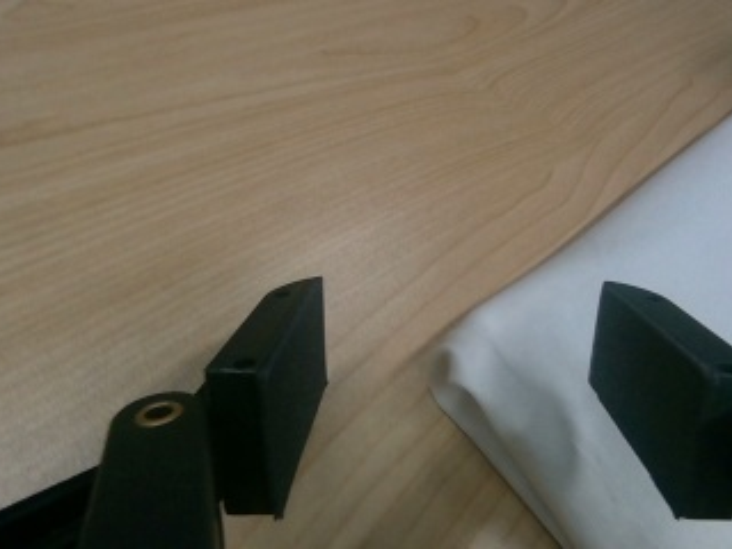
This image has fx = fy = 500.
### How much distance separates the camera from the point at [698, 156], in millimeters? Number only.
192

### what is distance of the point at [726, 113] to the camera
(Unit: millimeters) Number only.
248

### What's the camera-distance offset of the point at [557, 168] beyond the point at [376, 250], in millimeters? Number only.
43

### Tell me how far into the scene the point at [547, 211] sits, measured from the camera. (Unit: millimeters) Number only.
168

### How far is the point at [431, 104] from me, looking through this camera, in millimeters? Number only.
193

